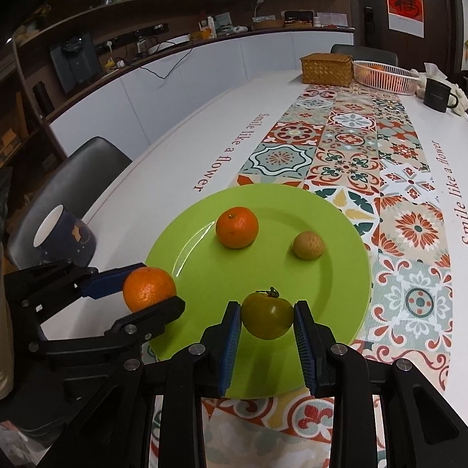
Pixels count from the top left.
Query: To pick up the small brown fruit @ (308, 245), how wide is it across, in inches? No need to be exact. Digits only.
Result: 1
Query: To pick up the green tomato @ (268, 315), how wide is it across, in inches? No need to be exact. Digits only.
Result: 1
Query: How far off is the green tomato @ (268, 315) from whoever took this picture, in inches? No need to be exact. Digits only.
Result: 4
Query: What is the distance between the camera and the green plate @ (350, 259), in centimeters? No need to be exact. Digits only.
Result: 19
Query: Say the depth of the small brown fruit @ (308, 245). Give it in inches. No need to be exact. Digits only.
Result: 8
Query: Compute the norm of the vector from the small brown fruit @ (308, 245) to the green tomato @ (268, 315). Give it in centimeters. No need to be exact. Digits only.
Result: 10
